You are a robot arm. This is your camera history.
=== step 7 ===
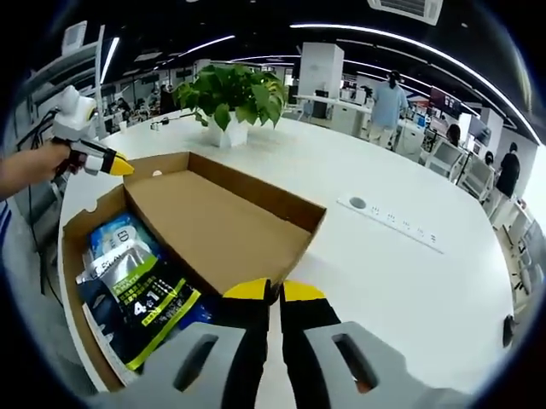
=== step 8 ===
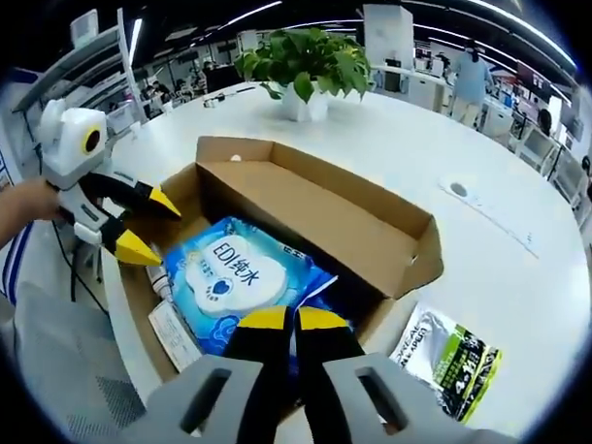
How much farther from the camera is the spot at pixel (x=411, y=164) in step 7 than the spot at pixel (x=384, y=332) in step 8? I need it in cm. 45.9
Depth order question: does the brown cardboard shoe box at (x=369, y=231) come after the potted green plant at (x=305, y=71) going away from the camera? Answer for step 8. No
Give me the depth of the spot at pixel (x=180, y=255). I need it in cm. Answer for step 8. 19.9
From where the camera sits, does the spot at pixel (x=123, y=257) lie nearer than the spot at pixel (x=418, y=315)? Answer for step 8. Yes
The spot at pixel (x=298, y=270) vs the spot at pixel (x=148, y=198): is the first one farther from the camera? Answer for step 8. No
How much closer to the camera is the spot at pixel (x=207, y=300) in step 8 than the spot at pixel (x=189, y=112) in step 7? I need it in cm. 108.4
